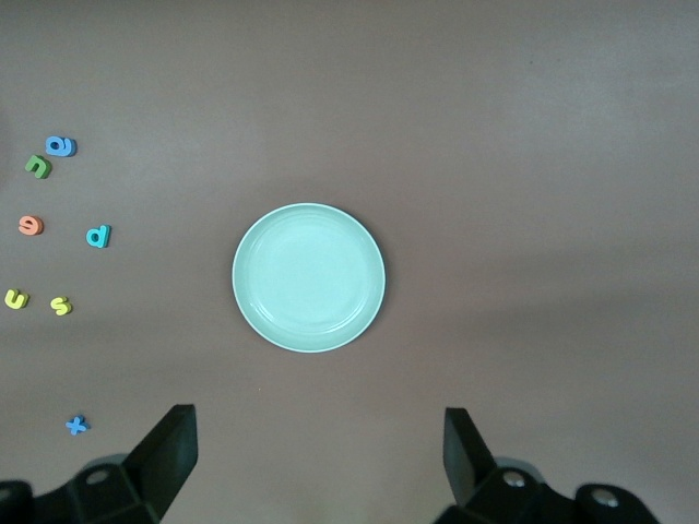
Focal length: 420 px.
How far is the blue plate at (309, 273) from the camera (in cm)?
55.4
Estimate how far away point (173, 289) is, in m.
0.58
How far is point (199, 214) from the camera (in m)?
0.56
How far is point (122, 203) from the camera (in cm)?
56.3
